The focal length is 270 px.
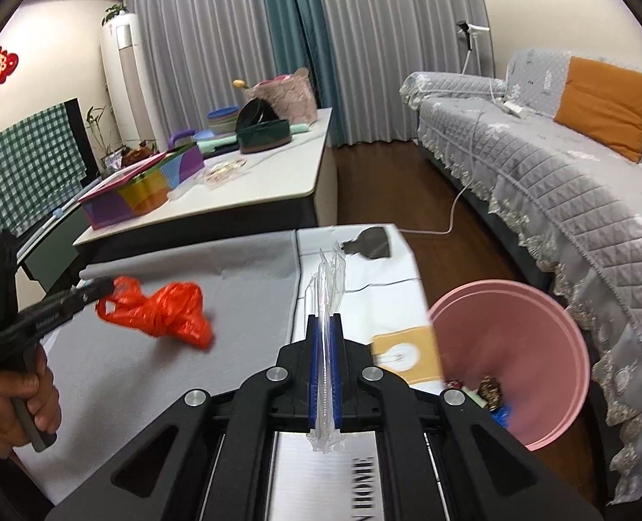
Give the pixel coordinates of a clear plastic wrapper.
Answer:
(330, 274)

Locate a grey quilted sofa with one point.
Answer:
(560, 171)

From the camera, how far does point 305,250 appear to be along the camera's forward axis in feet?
1.161

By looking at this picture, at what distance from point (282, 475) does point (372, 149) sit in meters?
2.042

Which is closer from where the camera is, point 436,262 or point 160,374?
point 160,374

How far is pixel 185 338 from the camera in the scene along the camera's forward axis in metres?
0.272

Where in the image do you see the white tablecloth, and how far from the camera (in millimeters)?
[366, 270], 320 millimeters

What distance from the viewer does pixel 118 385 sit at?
24.0 centimetres

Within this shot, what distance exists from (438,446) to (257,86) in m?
0.961

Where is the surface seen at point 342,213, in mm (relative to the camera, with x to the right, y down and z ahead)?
(90, -203, 1117)

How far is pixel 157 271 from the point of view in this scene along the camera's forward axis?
0.392 m

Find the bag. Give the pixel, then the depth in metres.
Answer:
[169,309], 0.262 metres

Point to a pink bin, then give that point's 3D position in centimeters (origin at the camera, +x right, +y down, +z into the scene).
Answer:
(517, 347), at (32.7, 14.6, 33.3)

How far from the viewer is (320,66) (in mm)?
1609

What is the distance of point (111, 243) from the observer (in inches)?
16.08

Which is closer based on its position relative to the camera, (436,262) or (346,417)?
(346,417)

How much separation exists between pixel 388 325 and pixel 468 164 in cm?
88.2

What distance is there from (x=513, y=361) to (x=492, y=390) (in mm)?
71

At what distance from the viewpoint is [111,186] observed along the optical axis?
1.177ft

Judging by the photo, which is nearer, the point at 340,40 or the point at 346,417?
the point at 346,417

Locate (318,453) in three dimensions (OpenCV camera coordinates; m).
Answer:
(-0.002, 0.156, 0.172)

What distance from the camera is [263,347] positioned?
27.1 cm

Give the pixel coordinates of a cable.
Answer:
[452, 210]
